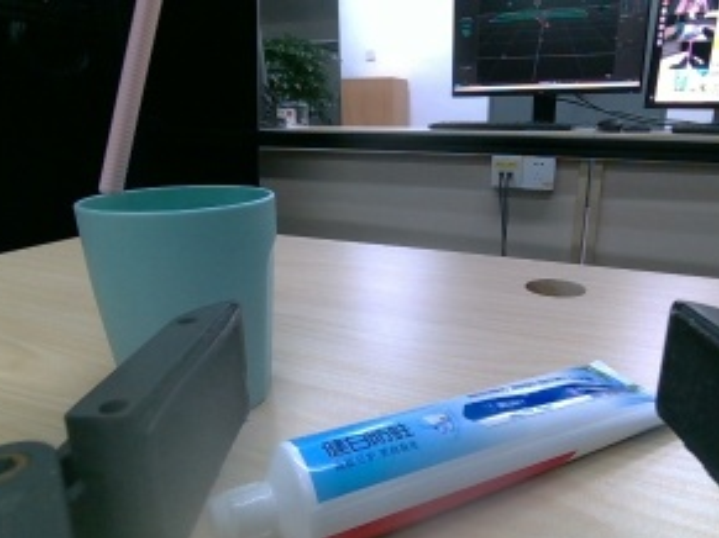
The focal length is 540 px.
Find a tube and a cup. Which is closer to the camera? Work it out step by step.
Tube: pixel (361, 477), depth ≈ 16.7 cm
Cup: pixel (176, 240), depth ≈ 21.0 cm
Compare the depths: 16.7 < 21.0
Answer: tube
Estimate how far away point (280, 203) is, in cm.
174.3
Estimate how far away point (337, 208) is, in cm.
167.0
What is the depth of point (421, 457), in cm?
17.9
